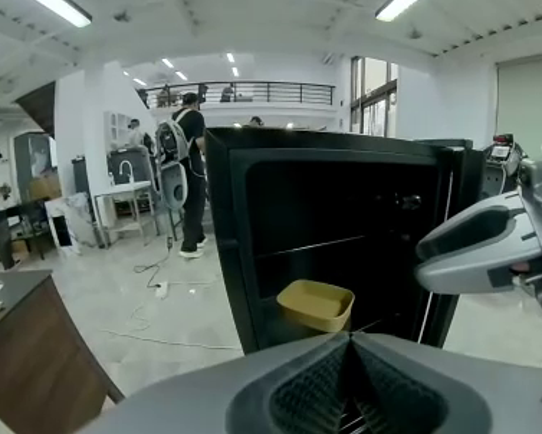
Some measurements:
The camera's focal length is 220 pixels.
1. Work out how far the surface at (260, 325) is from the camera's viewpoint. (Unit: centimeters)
approx. 26.0 cm
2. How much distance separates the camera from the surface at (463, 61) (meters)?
approx. 2.013 m
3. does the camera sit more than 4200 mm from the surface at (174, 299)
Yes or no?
no
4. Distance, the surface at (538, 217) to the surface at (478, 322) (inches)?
approx. 62.4 in
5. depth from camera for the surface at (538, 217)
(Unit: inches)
approx. 2.9 in
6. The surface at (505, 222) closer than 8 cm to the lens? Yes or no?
no
